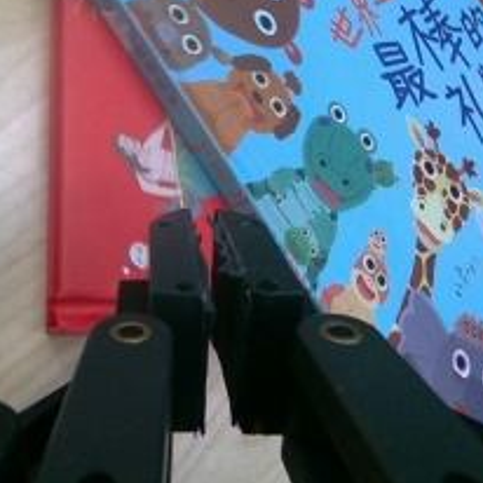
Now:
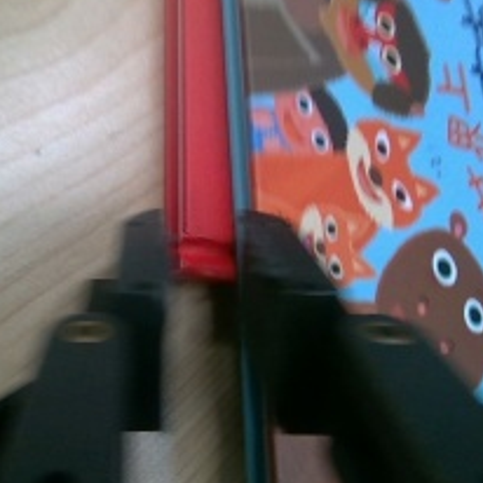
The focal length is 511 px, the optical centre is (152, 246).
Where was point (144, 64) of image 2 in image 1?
[29, 126]
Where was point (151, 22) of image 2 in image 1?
[37, 84]
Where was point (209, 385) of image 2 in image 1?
hidden
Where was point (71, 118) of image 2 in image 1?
out of view
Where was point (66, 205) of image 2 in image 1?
out of view
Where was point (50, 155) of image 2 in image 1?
out of view
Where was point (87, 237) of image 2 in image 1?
out of view
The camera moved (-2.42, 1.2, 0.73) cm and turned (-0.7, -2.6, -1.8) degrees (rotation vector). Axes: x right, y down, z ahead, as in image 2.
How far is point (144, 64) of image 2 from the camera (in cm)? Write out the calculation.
In image 1: (29, 126)
Lens distortion: small
Without the rotation = (29, 126) rotated by (0.7, 2.6, 1.8) degrees = (57, 117)
Shift in x = 57 - 144 = -87 px
Pixels from centre = 57 - 152 = -95 px
Depth = (focal length * move right - pixels from centre * move ahead) / shift = (511 * (-2.42) - (-95) * 0.73) / (-87) = (-1236.62 - (-69.35)) / (-87) = -1167.27 / (-87) = 13.4 cm
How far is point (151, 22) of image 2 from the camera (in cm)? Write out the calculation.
In image 1: (37, 84)
Lens distortion: small
Without the rotation = (37, 84) rotated by (0.7, 2.6, 1.8) degrees = (66, 75)
Shift in x = 66 - 151 = -85 px
Pixels from centre = 66 - 152 = -86 px
Depth = (focal length * move right - pixels from centre * move ahead) / shift = (511 * (-2.42) - (-86) * 0.73) / (-85) = (-1236.62 - (-62.78)) / (-85) = -1173.84 / (-85) = 13.8 cm
